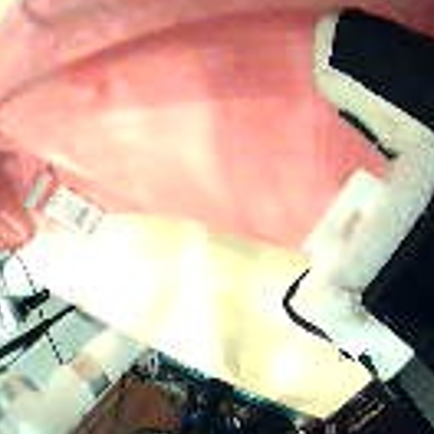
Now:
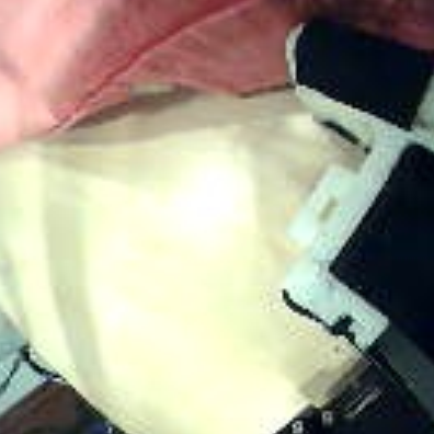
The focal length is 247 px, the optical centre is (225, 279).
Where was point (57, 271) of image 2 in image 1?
[246, 292]
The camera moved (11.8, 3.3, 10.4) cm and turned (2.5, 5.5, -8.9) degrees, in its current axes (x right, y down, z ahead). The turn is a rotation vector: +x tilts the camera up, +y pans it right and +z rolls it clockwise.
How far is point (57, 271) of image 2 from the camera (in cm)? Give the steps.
In image 1: (246, 292)
Lens distortion: too large to triangulate
Estimated depth ≈ 16.1 cm
